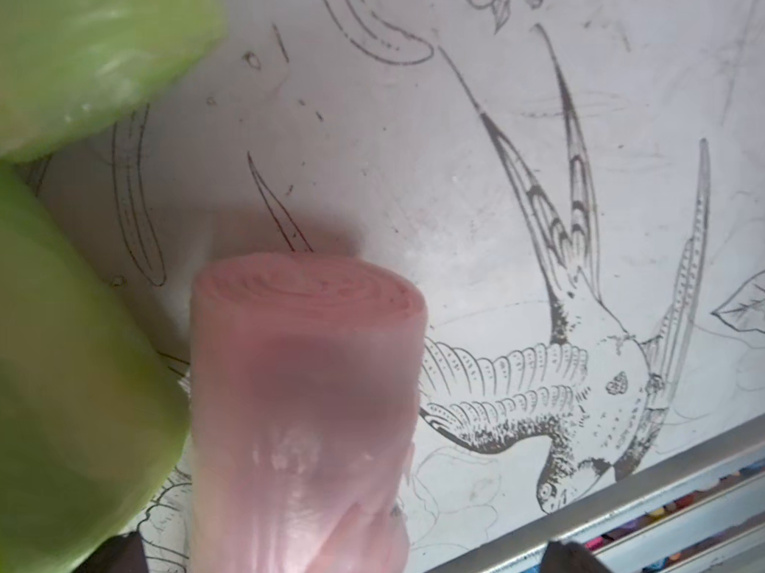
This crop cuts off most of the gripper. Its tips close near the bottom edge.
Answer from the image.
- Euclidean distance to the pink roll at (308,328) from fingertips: 4 centimetres
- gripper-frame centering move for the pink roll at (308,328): left by 1 centimetre, then up by 4 centimetres
